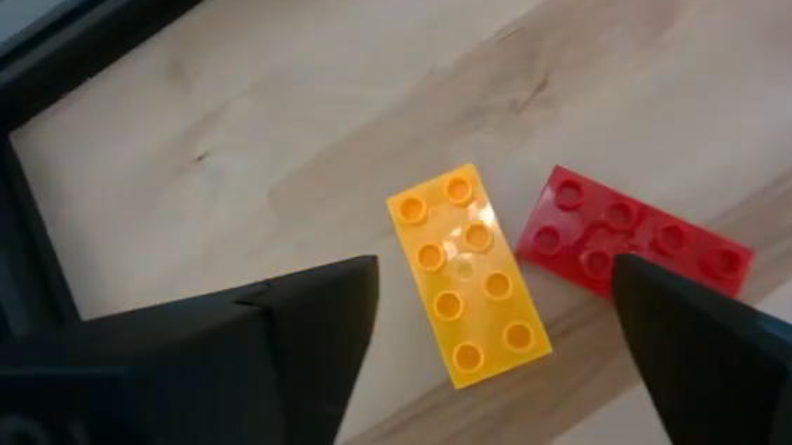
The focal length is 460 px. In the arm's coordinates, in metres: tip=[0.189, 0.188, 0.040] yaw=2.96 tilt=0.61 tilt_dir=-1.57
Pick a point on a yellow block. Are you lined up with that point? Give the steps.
Yellow block: at (468, 274)
Spot straight below the gripper: (500, 283)
Gap right in the picture: about -0.010 m
Gap up in the picture: about 0.003 m
Picture right, in the arm's axes = (cos(yaw), sin(yaw)) = (cos(2.96), sin(2.96)) = (-0.984, 0.181)
Picture up, in the arm's axes = (-sin(yaw), cos(yaw)) = (-0.181, -0.984)
Move = gap right * picture right + gap up * picture up = -0.010 * (-0.984, 0.181) + 0.003 * (-0.181, -0.984) = (0.009, -0.005) m
New position = tip + move = (0.189, 0.188) + (0.009, -0.005) = (0.198, 0.183) m
Distance to move = sqrt(0.009^2 + (-0.005)^2) = 0.010 m
Lined up (within 0.02 m)? 0.010 < 0.02, so yes
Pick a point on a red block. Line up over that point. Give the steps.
Red block: at (634, 232)
Spot straight below the gripper: (500, 283)
Gap right in the picture: about 0.042 m
Gap up in the picture: about 0.016 m
Picture right, in the arm's axes = (cos(yaw), sin(yaw)) = (cos(2.96), sin(2.96)) = (-0.984, 0.181)
Picture up, in the arm's axes = (-sin(yaw), cos(yaw)) = (-0.181, -0.984)
Move = gap right * picture right + gap up * picture up = 0.042 * (-0.984, 0.181) + 0.016 * (-0.181, -0.984) = (-0.044, -0.008) m
New position = tip + move = (0.189, 0.188) + (-0.044, -0.008) = (0.145, 0.180) m
Distance to move = sqrt((-0.044)^2 + (-0.008)^2) = 0.045 m
Lined up before moving (within 0.02 m)? 0.045 >= 0.02, so no
